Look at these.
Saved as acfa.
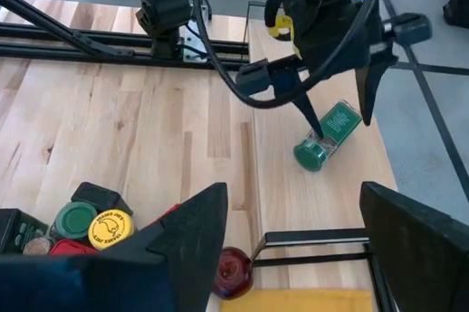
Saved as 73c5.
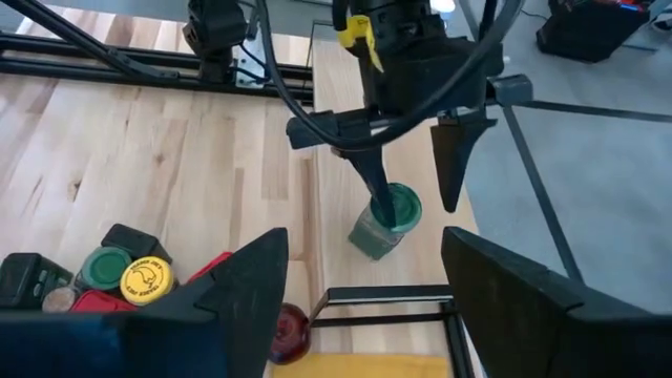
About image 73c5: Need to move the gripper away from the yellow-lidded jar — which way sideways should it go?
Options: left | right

right

